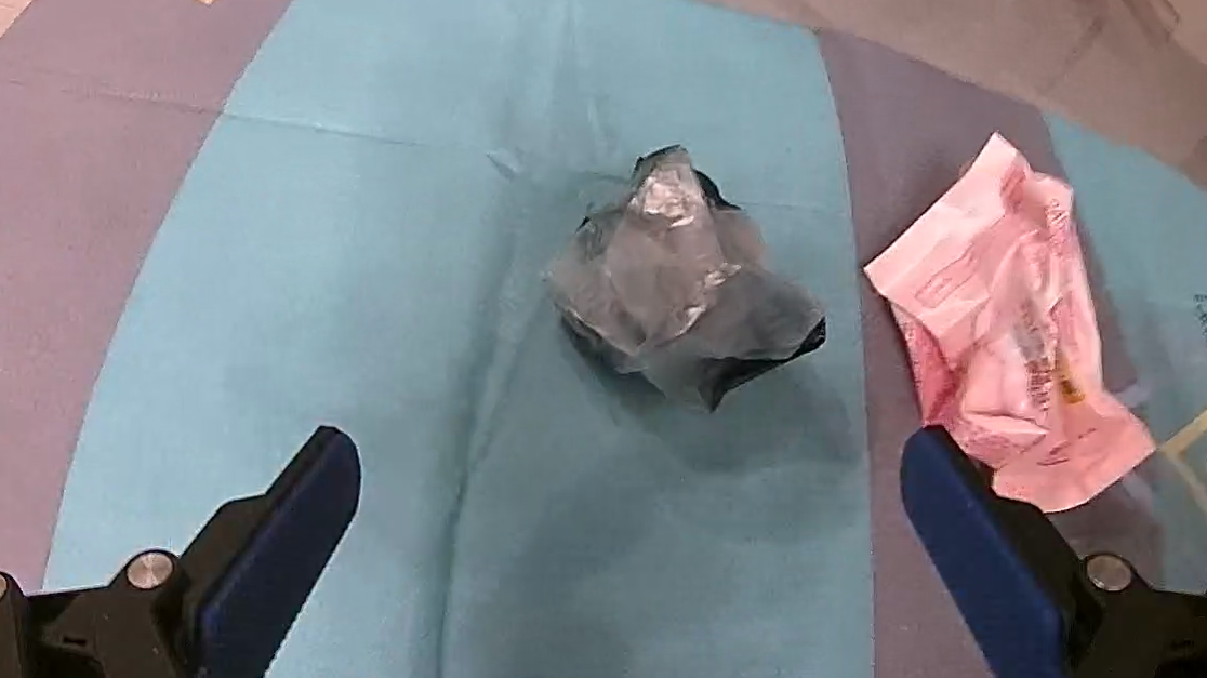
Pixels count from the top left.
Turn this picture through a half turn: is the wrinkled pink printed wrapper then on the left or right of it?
left

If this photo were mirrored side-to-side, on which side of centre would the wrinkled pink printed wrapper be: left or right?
left

